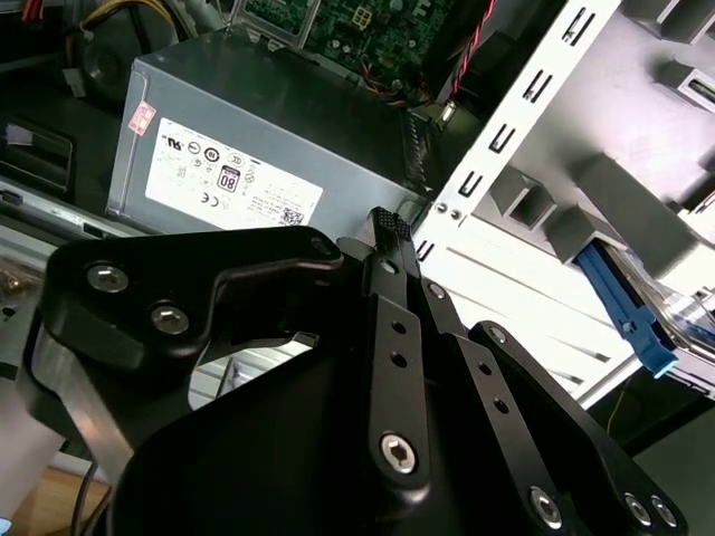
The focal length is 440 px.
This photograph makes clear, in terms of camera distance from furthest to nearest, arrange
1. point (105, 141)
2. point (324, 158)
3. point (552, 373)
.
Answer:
point (552, 373) > point (105, 141) > point (324, 158)

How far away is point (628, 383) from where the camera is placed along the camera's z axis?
1588 millimetres

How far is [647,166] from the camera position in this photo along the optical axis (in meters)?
0.344

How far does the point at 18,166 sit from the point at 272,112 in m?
0.126

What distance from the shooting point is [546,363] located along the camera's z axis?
475mm

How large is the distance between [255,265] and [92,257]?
0.031 m

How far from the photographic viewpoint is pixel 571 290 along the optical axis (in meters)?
0.422

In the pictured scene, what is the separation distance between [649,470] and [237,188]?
218.2 centimetres

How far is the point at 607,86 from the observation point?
31.5cm

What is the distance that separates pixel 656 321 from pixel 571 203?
5.14 inches

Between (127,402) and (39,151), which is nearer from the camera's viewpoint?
(127,402)

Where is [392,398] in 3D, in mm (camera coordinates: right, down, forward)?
(6, 22, 73)

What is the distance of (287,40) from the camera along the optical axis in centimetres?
28.1

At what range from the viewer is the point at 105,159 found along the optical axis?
0.283 m

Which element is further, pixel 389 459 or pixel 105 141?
pixel 105 141

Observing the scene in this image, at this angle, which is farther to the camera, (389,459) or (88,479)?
(88,479)

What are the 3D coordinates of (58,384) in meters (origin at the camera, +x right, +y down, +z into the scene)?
(-0.051, 0.020, 0.075)

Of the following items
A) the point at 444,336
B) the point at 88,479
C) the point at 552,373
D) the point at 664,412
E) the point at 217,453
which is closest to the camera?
the point at 217,453

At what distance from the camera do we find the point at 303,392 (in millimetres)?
77

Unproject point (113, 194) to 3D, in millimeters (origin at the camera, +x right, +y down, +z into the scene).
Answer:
(-119, -35, 215)

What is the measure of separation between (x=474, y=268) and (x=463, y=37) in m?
0.227

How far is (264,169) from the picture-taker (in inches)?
8.01

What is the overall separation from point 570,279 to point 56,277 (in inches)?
16.80
